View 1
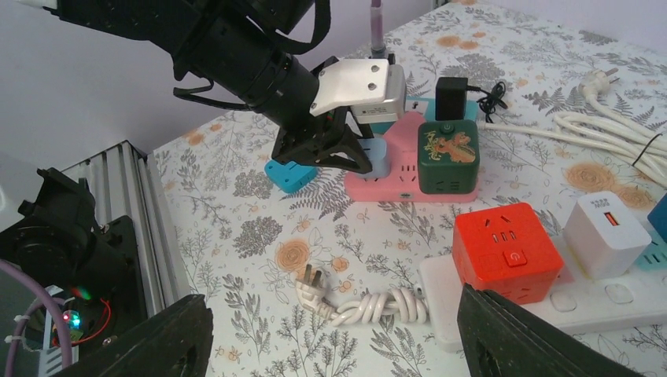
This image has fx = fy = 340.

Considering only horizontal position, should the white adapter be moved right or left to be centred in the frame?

left

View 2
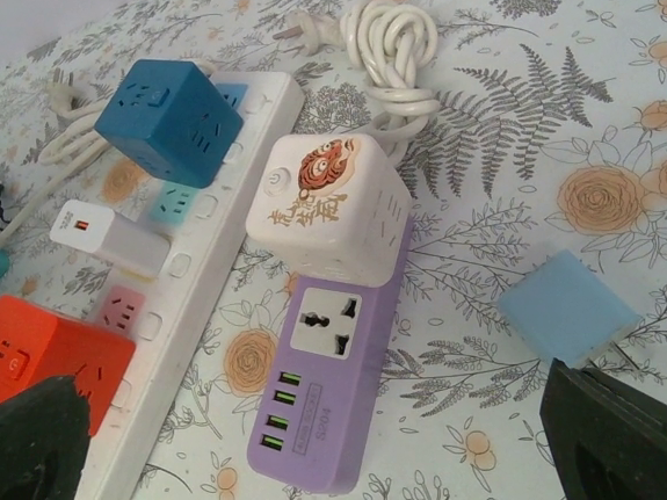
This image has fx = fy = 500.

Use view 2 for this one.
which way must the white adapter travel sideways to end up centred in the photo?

right

